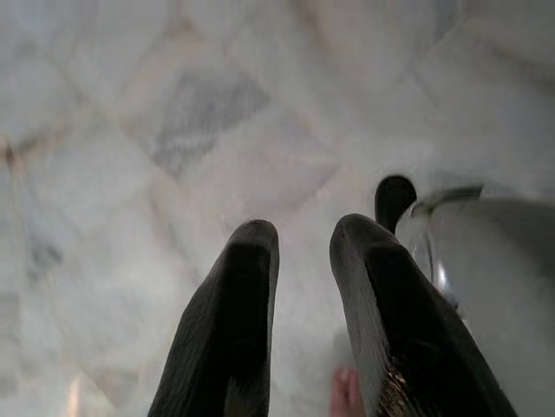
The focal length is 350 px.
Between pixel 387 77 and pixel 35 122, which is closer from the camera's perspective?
pixel 387 77

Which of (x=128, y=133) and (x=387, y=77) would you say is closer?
(x=387, y=77)

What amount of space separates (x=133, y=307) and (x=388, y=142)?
0.610 meters

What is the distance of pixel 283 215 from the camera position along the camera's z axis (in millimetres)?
668

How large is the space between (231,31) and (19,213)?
627 millimetres

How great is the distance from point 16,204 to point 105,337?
0.367 meters

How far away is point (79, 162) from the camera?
767 millimetres

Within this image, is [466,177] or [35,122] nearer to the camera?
[466,177]

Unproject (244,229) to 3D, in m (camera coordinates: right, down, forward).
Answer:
(-0.009, 0.006, 0.094)

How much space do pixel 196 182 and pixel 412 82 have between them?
1.433ft

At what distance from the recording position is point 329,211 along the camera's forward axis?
0.650 metres

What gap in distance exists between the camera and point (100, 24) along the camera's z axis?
2.550ft

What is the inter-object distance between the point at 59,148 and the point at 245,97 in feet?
1.469

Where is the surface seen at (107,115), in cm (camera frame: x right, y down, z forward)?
(-36.0, -19.7, 74.5)

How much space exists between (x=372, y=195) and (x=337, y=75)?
0.737 ft

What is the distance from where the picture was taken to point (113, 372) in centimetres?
76.8

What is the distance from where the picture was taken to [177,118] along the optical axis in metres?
0.699

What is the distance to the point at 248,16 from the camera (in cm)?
66.5

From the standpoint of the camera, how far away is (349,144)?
25.07 inches

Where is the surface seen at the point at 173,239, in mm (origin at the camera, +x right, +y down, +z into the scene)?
(-211, 63, 715)

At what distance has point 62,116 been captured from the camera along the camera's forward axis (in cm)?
78.7
